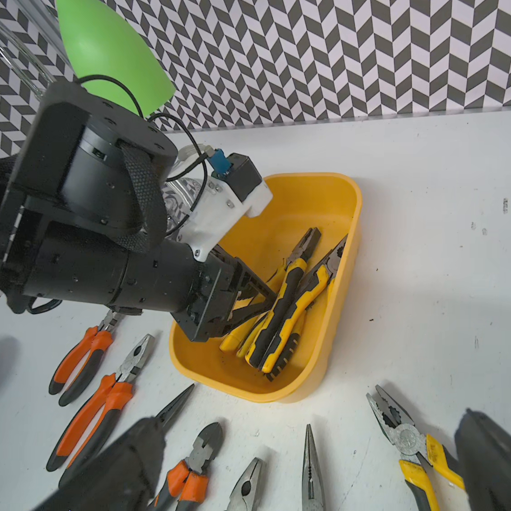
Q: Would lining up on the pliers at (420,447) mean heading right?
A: Yes
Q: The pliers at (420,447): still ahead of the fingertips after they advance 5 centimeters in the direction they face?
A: Yes
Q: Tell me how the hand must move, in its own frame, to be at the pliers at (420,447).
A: Right: 10.0 centimeters; down: 14.3 centimeters; forward: 8.4 centimeters
